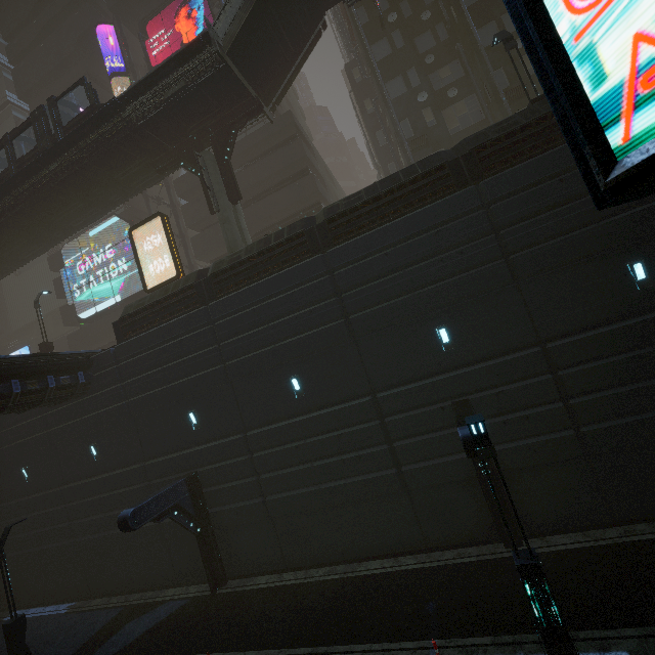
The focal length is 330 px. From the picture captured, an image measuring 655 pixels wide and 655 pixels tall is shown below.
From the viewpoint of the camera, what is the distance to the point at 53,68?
110 ft

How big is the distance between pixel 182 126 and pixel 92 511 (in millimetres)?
21518

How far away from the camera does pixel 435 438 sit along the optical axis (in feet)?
38.7

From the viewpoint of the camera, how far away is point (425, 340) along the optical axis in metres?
12.1

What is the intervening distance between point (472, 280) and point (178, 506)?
1453 centimetres

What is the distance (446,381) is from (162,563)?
631 inches

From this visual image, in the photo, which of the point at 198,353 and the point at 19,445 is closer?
the point at 198,353

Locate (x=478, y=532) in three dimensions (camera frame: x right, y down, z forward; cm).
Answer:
(532, 723, 1154)

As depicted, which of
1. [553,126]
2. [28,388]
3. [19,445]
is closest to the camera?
[553,126]

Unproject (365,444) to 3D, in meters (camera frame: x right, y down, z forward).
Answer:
(1.47, 4.50, 12.57)

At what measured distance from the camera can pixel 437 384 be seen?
1178cm

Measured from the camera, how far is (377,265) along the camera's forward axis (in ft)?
40.9

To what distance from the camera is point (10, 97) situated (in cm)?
4312

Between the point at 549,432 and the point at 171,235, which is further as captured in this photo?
the point at 171,235

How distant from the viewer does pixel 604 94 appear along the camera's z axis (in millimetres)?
1084

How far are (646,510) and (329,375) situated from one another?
10.9 metres

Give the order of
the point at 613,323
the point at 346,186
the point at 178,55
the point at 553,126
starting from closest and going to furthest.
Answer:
1. the point at 613,323
2. the point at 553,126
3. the point at 178,55
4. the point at 346,186

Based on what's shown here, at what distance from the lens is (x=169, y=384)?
15.7 meters

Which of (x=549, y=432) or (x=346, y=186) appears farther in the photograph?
(x=346, y=186)

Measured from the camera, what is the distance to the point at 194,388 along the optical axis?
1502cm

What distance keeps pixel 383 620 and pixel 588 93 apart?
1272cm

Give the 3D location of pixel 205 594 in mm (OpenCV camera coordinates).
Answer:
(-5254, 11454, 14070)

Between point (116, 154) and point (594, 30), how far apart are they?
24283mm
